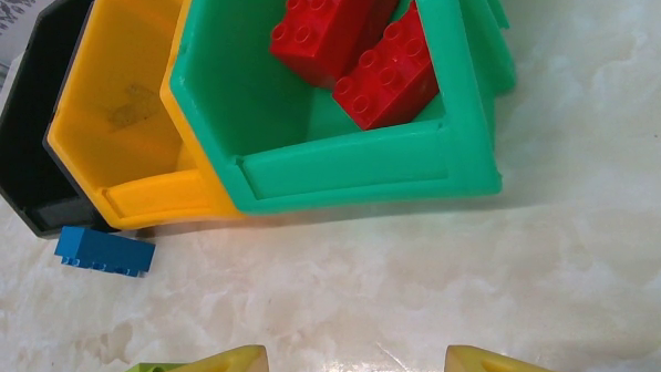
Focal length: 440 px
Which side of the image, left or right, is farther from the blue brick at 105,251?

right

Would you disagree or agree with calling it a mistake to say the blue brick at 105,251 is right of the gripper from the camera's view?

agree

